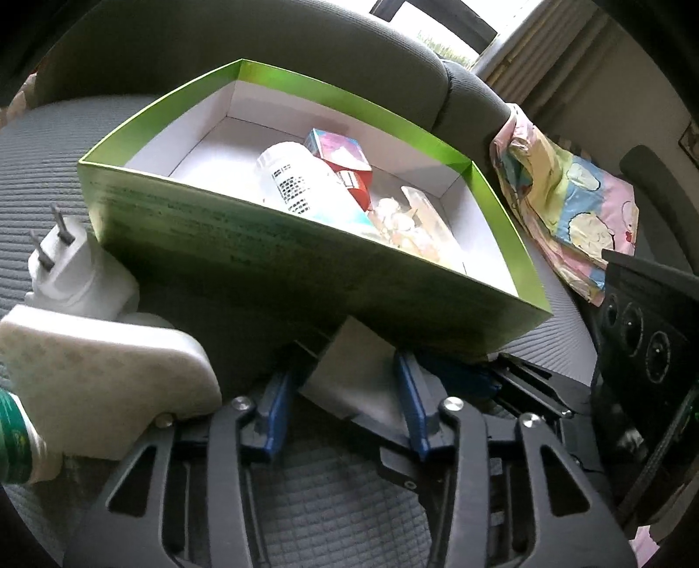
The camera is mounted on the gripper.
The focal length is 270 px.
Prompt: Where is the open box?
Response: It is on a grey, fabric-covered sofa.

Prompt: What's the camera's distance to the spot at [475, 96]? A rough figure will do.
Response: 0.38 meters

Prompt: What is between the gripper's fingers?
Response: A flat, pale, straight-edged object is between the gripper's fingers.

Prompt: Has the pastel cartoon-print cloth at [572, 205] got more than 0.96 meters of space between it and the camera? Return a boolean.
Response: False

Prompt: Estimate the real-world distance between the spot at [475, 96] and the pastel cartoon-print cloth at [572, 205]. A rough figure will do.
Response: 0.42 meters

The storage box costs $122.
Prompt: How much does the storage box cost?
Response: The storage box costs $122.

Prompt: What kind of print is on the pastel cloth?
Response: Cartoon

